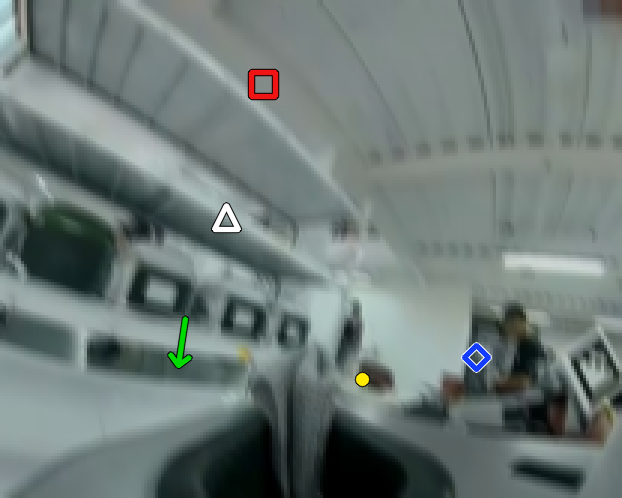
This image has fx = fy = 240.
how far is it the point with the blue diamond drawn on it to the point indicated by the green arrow about 6.52m
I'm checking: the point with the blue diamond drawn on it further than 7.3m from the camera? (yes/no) no
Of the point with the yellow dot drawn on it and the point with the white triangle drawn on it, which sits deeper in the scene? the point with the yellow dot drawn on it
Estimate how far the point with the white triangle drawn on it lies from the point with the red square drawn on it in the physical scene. about 1.44m
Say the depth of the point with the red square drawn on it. about 1.61m
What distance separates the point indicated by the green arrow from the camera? about 2.52m
